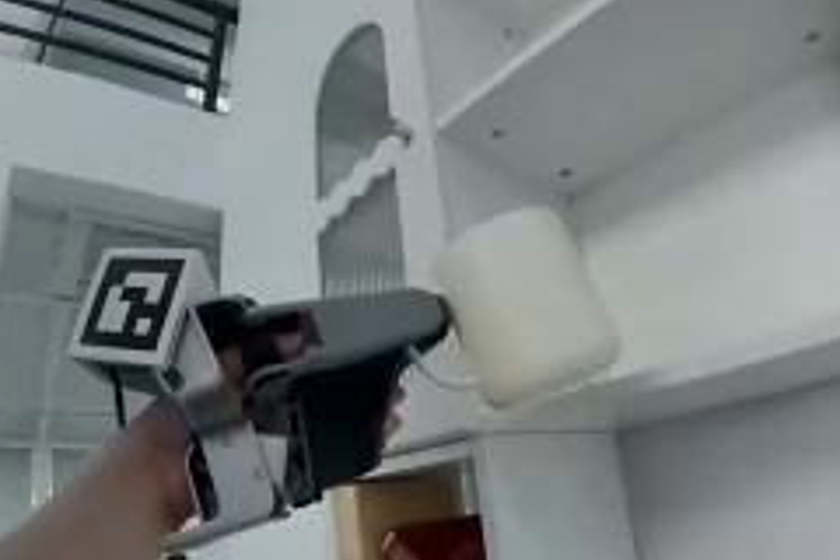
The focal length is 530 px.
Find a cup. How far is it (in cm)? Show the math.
Position in the image: (526, 299)
Endpoints: (485, 223), (562, 395)
Span in the image = √((562 − 485)² + (395 − 223)²) = 188 px
True span ≈ 10.4 cm
Depth = focal length × true span ÷ span in the image = 530 × 10.4 ÷ 188 = 29.3 cm
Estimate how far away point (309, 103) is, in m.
1.327
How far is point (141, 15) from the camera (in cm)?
195.9
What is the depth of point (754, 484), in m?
0.484
